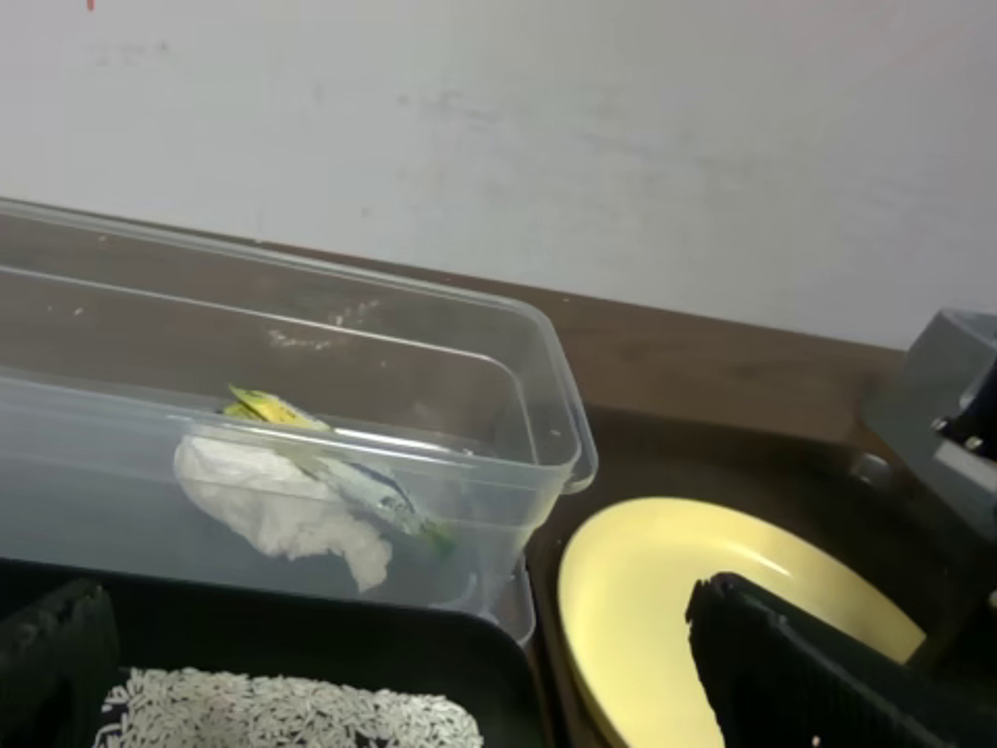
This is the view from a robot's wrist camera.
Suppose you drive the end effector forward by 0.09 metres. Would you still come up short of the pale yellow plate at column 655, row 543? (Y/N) Y
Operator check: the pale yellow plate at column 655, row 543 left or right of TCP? right
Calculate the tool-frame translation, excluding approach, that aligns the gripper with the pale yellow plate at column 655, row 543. 0.136 metres right, 0.165 metres down
